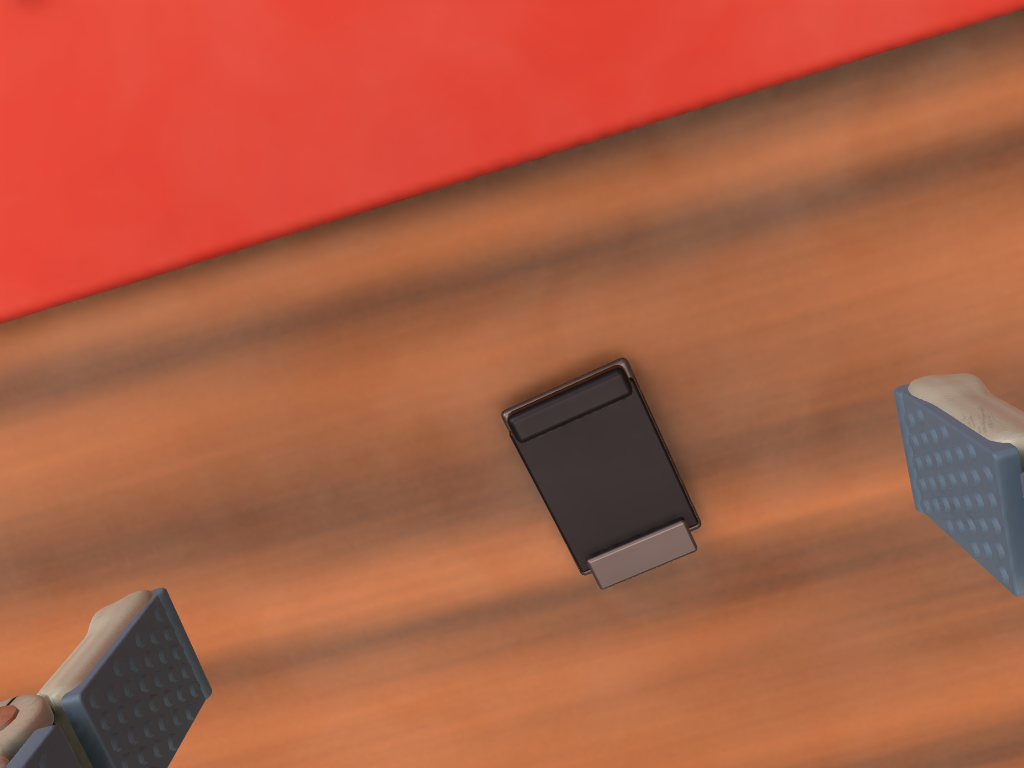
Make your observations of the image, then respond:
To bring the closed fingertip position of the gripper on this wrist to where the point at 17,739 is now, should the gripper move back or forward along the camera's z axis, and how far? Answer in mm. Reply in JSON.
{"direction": "back", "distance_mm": 37}

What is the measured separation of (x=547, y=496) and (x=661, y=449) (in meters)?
0.030

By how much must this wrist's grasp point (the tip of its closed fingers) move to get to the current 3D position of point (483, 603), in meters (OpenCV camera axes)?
(-0.012, 0.028, 0.071)

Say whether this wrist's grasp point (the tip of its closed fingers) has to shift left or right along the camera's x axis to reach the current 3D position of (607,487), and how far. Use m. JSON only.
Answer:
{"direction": "right", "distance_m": 0.020}

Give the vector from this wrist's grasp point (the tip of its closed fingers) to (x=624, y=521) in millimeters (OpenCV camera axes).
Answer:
(24, 4, 58)

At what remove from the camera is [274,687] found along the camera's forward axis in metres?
0.248

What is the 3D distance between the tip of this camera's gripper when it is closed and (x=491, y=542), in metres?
0.067

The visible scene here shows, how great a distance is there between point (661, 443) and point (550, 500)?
0.101ft

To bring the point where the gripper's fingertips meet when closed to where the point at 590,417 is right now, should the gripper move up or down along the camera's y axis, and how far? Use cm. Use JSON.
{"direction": "up", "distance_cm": 2.2}

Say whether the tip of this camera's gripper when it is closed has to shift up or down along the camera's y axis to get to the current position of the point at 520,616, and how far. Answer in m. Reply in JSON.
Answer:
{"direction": "down", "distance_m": 0.032}

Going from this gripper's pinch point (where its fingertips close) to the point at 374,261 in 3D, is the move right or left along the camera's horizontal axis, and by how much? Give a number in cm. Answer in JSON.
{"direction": "left", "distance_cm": 3.7}

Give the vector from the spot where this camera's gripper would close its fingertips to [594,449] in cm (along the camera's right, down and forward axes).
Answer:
(1.6, -1.4, 5.1)

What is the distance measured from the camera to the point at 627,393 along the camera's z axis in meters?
0.214

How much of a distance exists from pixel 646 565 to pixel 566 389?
51mm

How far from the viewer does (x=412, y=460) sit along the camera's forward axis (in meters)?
0.229

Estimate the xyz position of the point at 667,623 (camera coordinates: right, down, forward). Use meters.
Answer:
(0.042, 0.064, 0.242)

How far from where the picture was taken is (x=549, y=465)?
0.222 metres

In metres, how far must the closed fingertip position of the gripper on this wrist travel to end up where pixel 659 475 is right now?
0.063

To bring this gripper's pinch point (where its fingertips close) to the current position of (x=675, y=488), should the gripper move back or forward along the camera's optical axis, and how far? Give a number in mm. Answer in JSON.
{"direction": "forward", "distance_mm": 55}

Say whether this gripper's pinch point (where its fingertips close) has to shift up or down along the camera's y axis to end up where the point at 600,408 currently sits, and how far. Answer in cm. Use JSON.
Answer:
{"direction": "up", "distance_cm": 2.5}
